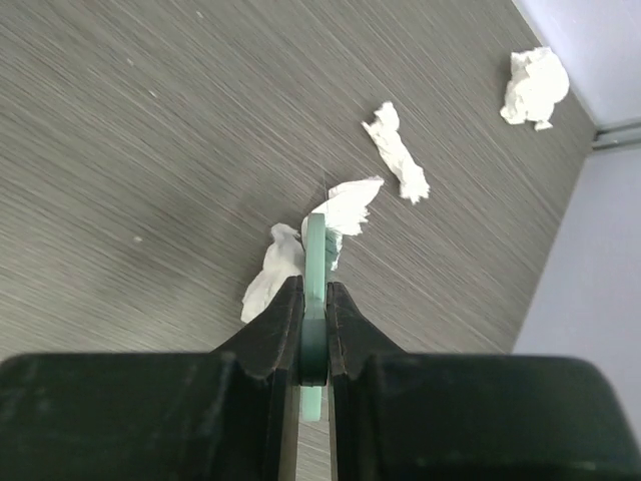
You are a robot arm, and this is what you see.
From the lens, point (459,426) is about 3.1 centimetres away.
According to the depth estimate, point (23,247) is 21.1 centimetres from the camera.
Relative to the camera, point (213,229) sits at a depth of 26.1 centimetres.
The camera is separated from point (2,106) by 20.6 centimetres.
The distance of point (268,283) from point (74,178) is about 13.1 centimetres.
